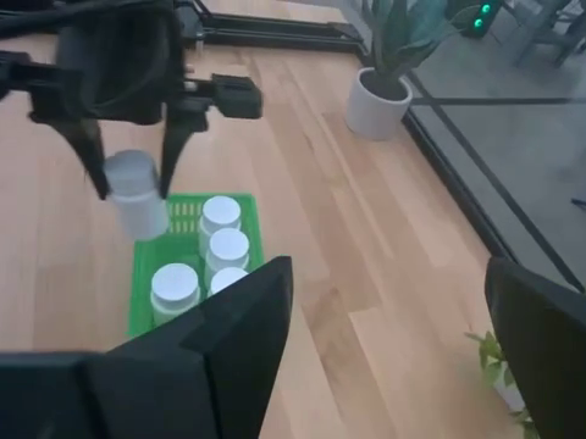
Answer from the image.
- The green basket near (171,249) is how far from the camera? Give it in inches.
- About 16.7 inches from the camera.
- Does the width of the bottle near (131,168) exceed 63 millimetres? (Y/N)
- N.
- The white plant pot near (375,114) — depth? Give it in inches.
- Approximately 24.3 inches.
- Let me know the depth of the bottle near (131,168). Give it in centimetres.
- Around 29.4 centimetres.
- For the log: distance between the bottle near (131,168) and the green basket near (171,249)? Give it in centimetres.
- They're about 15.1 centimetres apart.
